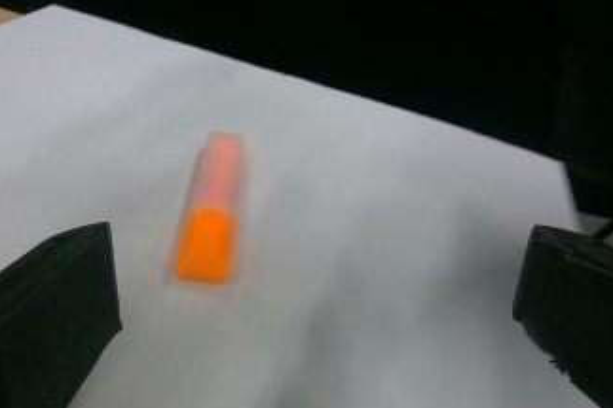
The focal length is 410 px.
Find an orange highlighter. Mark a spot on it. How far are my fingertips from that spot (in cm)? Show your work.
Where the fingertips would meet: at (312, 251), depth: about 11.4 cm
Orange highlighter: at (205, 251), depth: about 19.8 cm
Ahead = object depth - fingertip depth = 19.8 - 11.4 = 8.4 cm
Right of the fingertips: about -4.4 cm
Down from the fingertips: about 0.5 cm
Distance = sqrt(ahead^2 + right^2 + down^2) = sqrt(8.4^2 + (-4.4)^2 + 0.5^2) = 9.5 cm
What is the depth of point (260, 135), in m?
0.30
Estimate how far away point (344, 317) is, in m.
0.20
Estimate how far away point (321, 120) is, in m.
0.33
